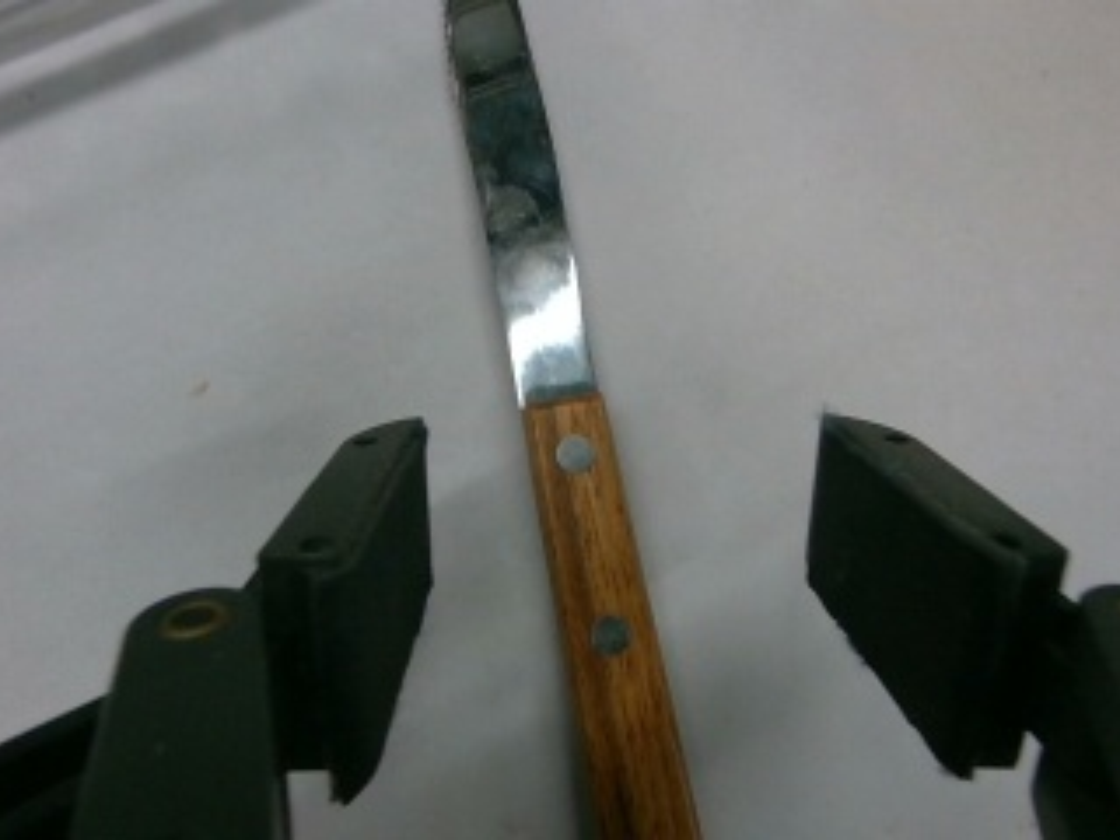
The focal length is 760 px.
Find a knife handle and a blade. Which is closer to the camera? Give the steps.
Knife handle: pixel (607, 635), depth ≈ 11.4 cm
Blade: pixel (512, 148), depth ≈ 13.6 cm
Compare the depths: 11.4 < 13.6
Answer: knife handle
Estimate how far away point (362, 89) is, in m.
0.14
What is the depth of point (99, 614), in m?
0.12
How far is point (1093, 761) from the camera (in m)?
0.06
